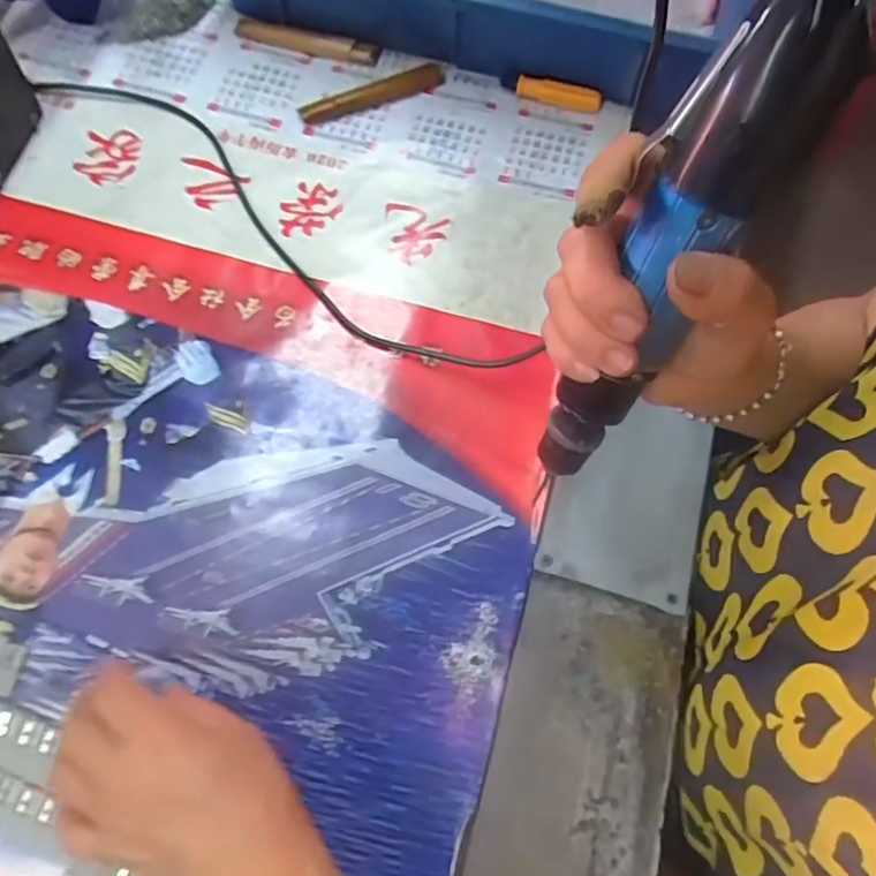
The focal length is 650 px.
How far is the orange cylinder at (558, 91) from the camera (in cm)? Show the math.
Edge pixels: (514, 84), (601, 104)
True span ≈ 7.3 cm
Apparent span = √((601 − 514)² + (104 − 84)²) = 89 px
Depth = focal length × true span / apparent span = 650 × 7.3 / 89 = 53.3 cm
